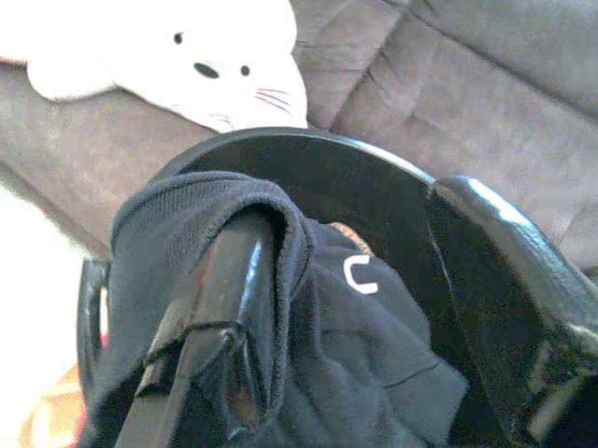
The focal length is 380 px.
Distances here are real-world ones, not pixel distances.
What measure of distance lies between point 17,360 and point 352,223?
77.6 cm

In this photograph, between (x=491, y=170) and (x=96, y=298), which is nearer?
(x=96, y=298)

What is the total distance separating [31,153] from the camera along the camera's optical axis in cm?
68.1

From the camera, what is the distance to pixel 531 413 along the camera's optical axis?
0.063 metres

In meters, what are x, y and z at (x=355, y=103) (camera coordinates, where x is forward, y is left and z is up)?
(0.919, -0.138, 0.276)

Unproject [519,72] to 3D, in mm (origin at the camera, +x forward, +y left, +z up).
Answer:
(798, -467, 306)

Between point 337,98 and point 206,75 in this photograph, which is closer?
point 206,75

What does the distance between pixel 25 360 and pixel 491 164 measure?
106.1 cm

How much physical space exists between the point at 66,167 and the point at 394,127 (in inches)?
26.80

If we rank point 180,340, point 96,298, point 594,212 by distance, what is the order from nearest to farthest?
point 180,340 → point 96,298 → point 594,212

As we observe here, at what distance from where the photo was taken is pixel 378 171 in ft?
1.176

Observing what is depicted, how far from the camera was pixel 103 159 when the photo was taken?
0.650 metres

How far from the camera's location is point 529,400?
0.063m

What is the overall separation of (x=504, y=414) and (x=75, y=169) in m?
0.738

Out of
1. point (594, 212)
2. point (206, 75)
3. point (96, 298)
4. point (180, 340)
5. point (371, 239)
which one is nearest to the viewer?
point (180, 340)

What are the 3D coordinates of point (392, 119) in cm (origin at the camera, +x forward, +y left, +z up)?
(88.2, -21.9, 22.8)

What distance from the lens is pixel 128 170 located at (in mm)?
647

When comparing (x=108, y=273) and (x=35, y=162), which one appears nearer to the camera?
(x=108, y=273)

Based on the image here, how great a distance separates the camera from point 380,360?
18.0 cm

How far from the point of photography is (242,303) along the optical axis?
6.2 centimetres

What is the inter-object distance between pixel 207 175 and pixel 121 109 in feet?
2.133

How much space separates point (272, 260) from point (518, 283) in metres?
0.045

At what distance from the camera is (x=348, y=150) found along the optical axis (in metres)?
0.347
